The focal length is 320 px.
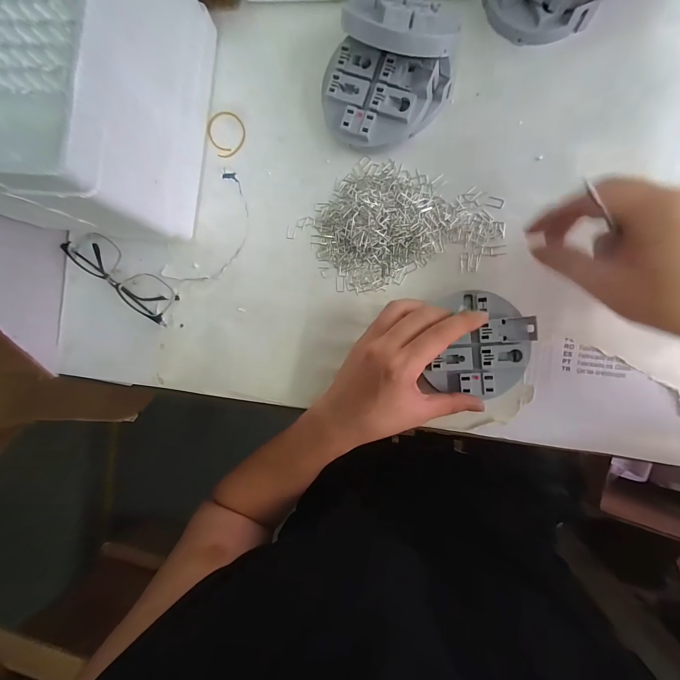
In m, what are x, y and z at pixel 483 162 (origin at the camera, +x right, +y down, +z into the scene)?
(0.141, -0.176, 0.313)

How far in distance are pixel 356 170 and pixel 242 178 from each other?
0.125 meters

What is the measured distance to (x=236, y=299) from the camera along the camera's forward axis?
349 millimetres

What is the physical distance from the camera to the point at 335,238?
327mm

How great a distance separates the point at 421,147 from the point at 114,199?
0.280m

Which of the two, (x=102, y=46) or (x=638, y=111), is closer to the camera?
(x=102, y=46)

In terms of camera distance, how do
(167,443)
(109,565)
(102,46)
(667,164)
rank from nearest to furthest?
1. (102,46)
2. (667,164)
3. (109,565)
4. (167,443)

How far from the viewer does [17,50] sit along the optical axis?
221 mm

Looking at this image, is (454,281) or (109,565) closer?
(454,281)

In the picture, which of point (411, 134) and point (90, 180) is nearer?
point (90, 180)

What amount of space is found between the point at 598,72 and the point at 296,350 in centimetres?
38.7

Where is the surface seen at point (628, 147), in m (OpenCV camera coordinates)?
(0.265, -0.177, 0.291)

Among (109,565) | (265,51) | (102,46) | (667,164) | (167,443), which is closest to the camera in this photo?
(102,46)

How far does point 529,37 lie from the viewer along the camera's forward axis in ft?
0.979

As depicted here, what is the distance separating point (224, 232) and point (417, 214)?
0.206 m

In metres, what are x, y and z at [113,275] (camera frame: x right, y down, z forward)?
(-0.250, -0.071, 0.350)

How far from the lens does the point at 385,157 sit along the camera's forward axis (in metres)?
0.325

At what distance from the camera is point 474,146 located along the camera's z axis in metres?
0.314

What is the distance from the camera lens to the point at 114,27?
0.223 meters

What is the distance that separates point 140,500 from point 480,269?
5.402ft

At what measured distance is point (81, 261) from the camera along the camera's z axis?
365mm

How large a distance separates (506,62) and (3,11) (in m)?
0.407

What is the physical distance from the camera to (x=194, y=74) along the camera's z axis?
0.314m
